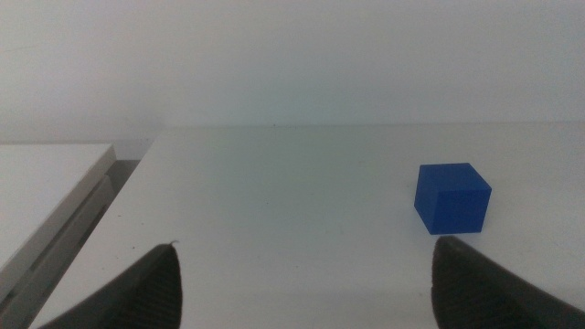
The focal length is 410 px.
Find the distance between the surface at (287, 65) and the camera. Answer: about 23.0 inches
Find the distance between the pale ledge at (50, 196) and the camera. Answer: about 18.5 inches
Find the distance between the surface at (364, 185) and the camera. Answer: about 19.0 inches
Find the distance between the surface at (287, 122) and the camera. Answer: about 24.7 inches
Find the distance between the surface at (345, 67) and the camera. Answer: about 23.1 inches
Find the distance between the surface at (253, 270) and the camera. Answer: about 14.3 inches
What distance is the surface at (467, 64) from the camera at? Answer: about 23.1 inches
